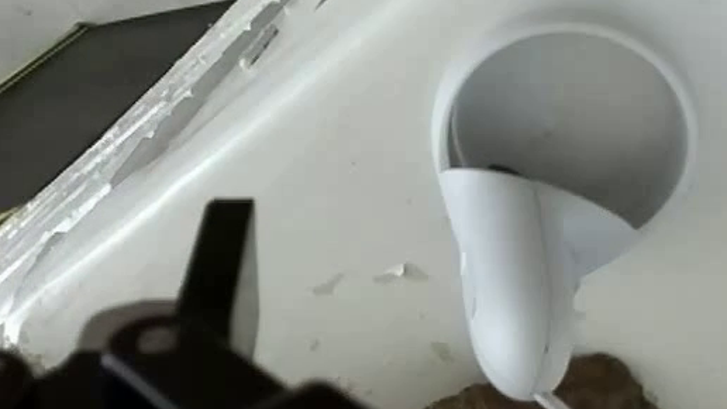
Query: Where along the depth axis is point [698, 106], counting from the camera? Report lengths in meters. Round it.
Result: 0.37 m
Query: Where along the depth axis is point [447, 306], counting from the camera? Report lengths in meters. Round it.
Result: 0.43 m
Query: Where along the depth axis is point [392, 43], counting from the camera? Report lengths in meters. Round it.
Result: 0.38 m
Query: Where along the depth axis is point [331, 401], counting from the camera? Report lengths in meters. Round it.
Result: 0.10 m
